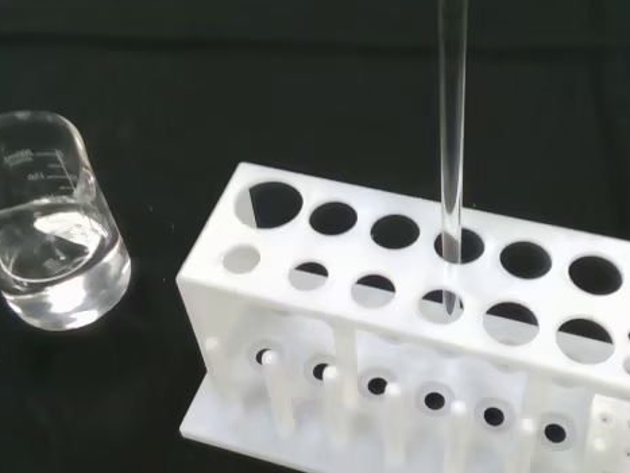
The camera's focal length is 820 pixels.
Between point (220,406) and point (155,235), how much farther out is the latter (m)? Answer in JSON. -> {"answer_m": 0.078}
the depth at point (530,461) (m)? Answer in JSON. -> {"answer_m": 0.339}
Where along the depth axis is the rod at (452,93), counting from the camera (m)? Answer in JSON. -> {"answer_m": 0.257}
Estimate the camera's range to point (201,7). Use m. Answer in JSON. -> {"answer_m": 0.611}
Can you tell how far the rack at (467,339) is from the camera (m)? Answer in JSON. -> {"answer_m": 0.317}
